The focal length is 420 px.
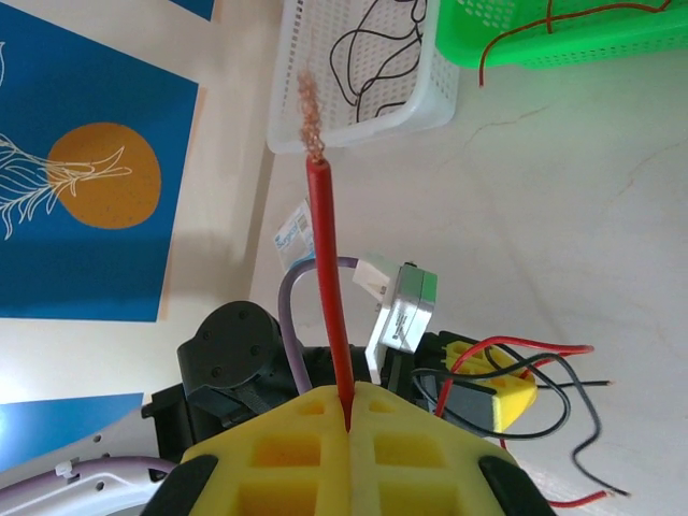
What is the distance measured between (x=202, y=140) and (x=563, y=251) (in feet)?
1.973

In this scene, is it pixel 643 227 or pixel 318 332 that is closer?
pixel 643 227

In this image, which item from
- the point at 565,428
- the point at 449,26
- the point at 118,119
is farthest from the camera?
the point at 118,119

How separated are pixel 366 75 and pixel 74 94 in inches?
16.47

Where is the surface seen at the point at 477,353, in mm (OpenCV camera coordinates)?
(96, 67, 298)

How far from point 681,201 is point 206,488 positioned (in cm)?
37.5

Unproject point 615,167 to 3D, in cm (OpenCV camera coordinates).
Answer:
(22.4, -7.4, 34.3)

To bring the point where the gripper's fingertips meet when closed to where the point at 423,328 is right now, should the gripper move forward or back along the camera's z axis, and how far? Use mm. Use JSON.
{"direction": "forward", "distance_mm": 165}

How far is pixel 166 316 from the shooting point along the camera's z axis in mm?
726

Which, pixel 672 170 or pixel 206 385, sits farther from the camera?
pixel 672 170

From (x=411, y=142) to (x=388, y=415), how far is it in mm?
471

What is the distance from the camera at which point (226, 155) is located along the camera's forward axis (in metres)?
0.764

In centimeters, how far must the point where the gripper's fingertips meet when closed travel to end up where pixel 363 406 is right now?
1.4

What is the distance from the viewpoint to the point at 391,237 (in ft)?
1.691

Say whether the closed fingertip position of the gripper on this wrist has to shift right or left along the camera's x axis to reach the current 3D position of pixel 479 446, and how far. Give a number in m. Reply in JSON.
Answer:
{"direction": "right", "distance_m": 0.021}

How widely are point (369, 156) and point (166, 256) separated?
0.390m

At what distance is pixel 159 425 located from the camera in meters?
0.312

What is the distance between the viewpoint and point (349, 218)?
57.5 centimetres

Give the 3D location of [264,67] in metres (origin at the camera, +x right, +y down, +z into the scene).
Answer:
(-0.145, -0.359, 0.792)

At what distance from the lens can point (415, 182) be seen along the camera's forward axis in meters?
0.499

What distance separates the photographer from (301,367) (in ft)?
0.857

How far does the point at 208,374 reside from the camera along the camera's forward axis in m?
0.253

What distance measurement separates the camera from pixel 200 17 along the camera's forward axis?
2.304 feet

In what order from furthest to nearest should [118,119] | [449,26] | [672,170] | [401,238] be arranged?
1. [118,119]
2. [401,238]
3. [449,26]
4. [672,170]

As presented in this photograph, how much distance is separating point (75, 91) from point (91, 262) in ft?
0.819

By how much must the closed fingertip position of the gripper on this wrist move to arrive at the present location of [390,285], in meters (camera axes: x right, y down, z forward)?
(0.028, -0.017, 0.165)
